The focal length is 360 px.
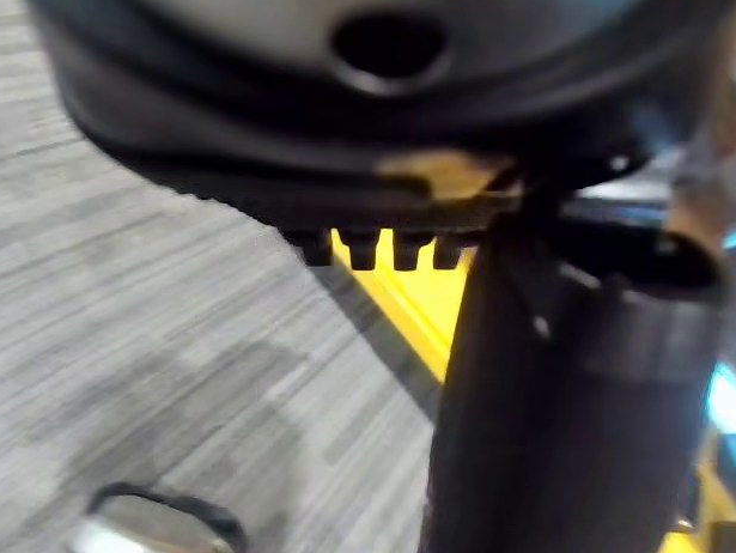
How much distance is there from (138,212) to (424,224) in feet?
2.43

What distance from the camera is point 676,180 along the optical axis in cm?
5.1

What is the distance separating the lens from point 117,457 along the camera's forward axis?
50.4 centimetres

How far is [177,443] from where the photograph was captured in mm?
542

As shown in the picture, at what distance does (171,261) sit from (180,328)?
0.409 feet

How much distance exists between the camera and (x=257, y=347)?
650 millimetres

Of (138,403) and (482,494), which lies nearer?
(482,494)

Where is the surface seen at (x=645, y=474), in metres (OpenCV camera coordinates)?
(0.036, 0.026, 0.043)

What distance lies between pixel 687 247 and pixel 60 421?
67.6 centimetres

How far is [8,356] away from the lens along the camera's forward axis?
1.668ft

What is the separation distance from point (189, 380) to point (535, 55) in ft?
2.14

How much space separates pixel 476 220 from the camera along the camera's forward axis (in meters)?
0.06

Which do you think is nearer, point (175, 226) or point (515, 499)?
point (515, 499)

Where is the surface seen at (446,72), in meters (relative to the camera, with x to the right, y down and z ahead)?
(0.010, -0.025, 0.045)

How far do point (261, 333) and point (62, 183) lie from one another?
0.41 m

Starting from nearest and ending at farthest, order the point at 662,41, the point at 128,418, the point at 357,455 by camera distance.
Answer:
the point at 662,41, the point at 128,418, the point at 357,455

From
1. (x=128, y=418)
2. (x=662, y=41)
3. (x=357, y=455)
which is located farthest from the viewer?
(x=357, y=455)

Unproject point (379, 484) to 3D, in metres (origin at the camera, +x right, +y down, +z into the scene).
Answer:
(0.022, 0.378, 0.631)

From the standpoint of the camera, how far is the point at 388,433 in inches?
26.62

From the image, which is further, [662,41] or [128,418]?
[128,418]

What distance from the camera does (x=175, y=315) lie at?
0.62m

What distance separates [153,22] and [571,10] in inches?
1.82

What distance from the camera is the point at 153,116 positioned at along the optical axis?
0.166 feet
